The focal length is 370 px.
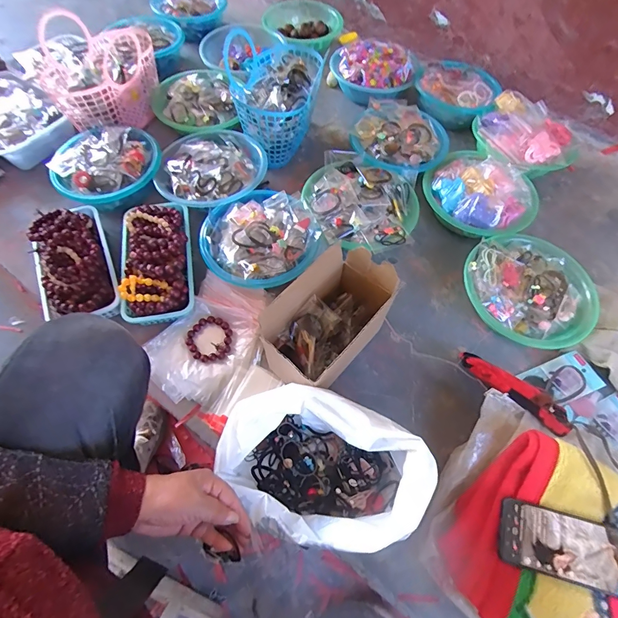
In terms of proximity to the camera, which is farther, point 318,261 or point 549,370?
point 549,370

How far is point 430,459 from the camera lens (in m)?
0.476

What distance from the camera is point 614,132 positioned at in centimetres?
95.3

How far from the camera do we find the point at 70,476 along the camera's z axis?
357mm

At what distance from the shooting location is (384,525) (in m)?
0.460

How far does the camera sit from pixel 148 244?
0.675 metres

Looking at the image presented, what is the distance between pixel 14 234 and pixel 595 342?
1.183 meters

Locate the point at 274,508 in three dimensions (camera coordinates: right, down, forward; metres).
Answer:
(-0.046, 0.264, 0.486)

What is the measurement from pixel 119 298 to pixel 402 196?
23.08 inches

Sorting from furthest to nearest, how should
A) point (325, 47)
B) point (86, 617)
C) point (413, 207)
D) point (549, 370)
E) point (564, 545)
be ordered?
point (325, 47) → point (413, 207) → point (549, 370) → point (564, 545) → point (86, 617)

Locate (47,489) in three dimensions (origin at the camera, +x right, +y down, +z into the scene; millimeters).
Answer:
(-242, 167, 341)

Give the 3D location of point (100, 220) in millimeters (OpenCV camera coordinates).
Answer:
(-449, -189, 791)

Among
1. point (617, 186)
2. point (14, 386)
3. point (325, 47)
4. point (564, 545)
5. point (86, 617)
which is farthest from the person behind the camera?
point (325, 47)

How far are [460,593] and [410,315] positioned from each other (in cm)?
43.2

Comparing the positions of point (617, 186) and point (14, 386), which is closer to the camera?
point (14, 386)

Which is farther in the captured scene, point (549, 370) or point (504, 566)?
point (549, 370)

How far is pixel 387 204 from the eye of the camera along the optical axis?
752 mm

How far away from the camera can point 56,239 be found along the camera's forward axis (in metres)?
0.666

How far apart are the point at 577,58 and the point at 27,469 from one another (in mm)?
1327

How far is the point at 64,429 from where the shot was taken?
1.283ft

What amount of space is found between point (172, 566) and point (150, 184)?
748mm

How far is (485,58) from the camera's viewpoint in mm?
1022

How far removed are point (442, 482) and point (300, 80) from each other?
84.7cm
